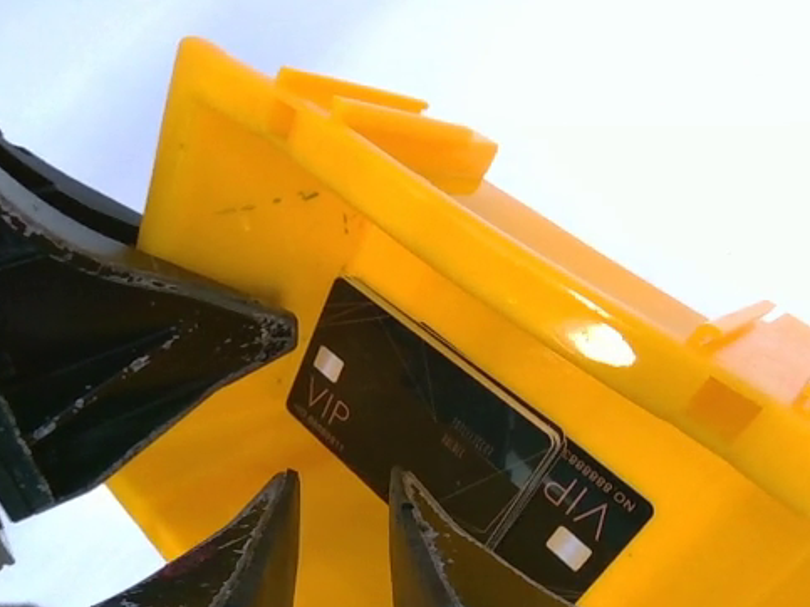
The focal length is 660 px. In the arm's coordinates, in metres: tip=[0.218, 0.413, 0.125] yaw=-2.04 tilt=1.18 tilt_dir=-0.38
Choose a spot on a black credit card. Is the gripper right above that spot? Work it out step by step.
Black credit card: at (381, 393)
Where the gripper would land: (378, 511)
Error right in the picture ≈ 0.003 m
Error up in the picture ≈ 0.033 m
Picture right, in the arm's axes = (cos(yaw), sin(yaw)) = (cos(-2.04), sin(-2.04)) = (-0.452, -0.892)
Picture up, in the arm's axes = (-sin(yaw), cos(yaw)) = (0.892, -0.452)
Move = error right × picture right + error up × picture up = 0.003 × (-0.452, -0.892) + 0.033 × (0.892, -0.452) = (0.028, -0.018) m
New position = tip + move = (0.218, 0.413) + (0.028, -0.018) = (0.246, 0.395) m
Length of the move = √(0.028² + (-0.018)²) = 0.033 m
Lined up (within 0.02 m)? 0.033 ≥ 0.02, so no
